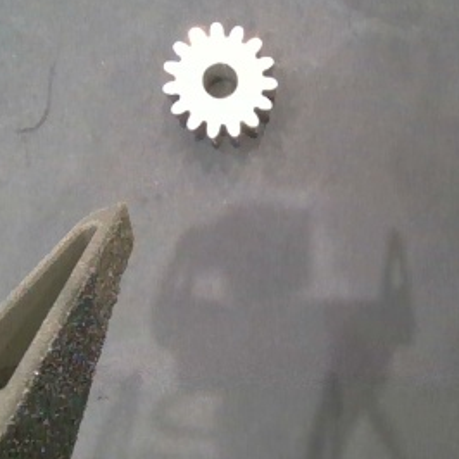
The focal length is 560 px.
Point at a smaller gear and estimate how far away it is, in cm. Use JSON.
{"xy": [221, 87], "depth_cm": 26.8}
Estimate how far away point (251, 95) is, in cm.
24.6
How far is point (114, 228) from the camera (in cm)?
11.5
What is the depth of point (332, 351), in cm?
28.6
